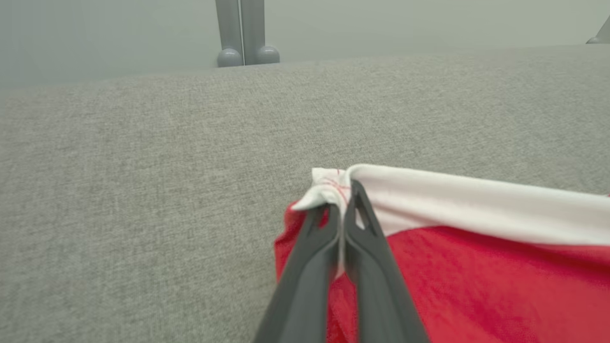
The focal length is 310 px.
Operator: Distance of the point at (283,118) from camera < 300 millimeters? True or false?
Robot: true
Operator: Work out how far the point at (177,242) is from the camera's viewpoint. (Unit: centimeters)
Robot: ~13 centimeters
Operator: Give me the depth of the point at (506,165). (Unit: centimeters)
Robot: ~17 centimeters
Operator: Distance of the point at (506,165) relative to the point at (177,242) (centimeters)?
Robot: ~18 centimeters
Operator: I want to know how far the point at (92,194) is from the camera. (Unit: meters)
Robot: ~0.14 meters
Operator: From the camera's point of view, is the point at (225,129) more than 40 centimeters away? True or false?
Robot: false
